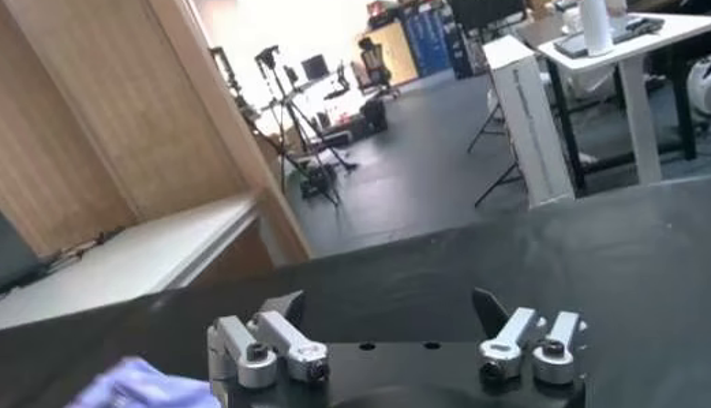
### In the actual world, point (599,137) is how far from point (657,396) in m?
2.639

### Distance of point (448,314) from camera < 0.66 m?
Yes

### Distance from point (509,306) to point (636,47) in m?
1.013

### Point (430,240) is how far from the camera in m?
0.660

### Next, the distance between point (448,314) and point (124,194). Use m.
1.672

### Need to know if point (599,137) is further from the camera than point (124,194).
Yes

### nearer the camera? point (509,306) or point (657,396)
point (657,396)

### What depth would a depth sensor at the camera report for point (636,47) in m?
1.128

